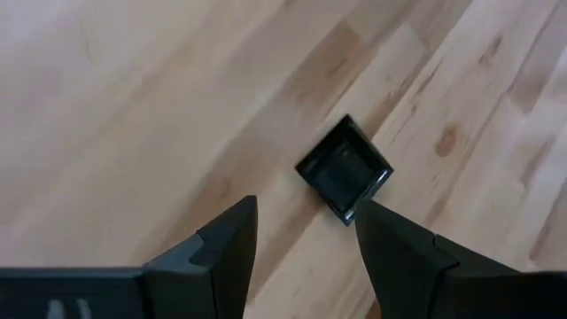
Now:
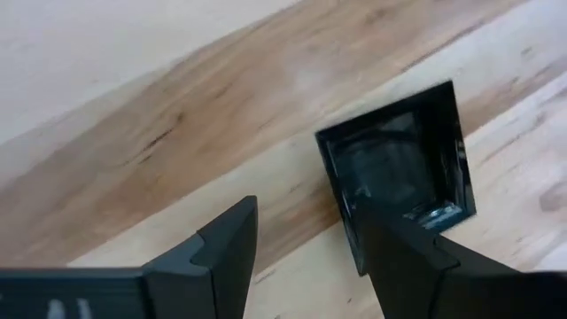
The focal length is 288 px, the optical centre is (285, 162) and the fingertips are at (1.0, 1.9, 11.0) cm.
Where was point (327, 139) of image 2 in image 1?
[300, 168]
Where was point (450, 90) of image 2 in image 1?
[349, 120]
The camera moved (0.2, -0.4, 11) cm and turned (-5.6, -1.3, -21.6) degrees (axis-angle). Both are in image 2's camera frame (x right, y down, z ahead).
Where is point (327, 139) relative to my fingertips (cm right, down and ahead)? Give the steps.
Match in image 1: (300, 168)
Lens distortion: small
With the camera's turn undone = (300, 168) rotated by (5.6, 1.3, 21.6) degrees = (308, 147)
Disparity in x = 308 − 327 = -19 px
Pixels from centre = 308 − 285 = 23 px
Depth = (focal length × move right − pixels from centre × move ahead) / disparity = (288 × 0.2 − 23 × 11) / (-19) = (57.6 − 253) / (-19) = -195.4 / (-19) = 10.3 cm
Right of the camera = (x − centre x) × depth / focal length = (327 − 285) × 10.3 / 288 = 1.5 cm
Down from the camera = (y − centre y) × depth / focal length = (139 − 162) × 10.3 / 288 = -0.8 cm
Offset = (right, down, depth) − fingertips = (1.5, -0.8, 10.3) − (1.0, 1.9, 11.0) = (0.5, -2.7, -0.7) cm
Would closing now pinch that exact spot? no
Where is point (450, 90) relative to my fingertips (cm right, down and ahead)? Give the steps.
Match in image 1: (349, 120)
Lens distortion: small
With the camera's turn undone = (349, 120) rotated by (5.6, 1.3, 21.6) degrees = (373, 120)
Disparity in x = 373 − 450 = -77 px
Pixels from centre = 373 − 285 = 88 px
Depth = (focal length × move right − pixels from centre × move ahead) / disparity = (288 × 0.2 − 88 × 11) / (-77) = (57.6 − 968) / (-77) = -910.4 / (-77) = 11.8 cm
Right of the camera = (x − centre x) × depth / focal length = (450 − 285) × 11.8 / 288 = 6.8 cm
Down from the camera = (y − centre y) × depth / focal length = (90 − 162) × 11.8 / 288 = -3.0 cm
Offset = (right, down, depth) − fingertips = (6.8, -3.0, 11.8) − (1.0, 1.9, 11.0) = (5.8, -4.9, 0.8) cm
Would closing now pinch that exact spot? no
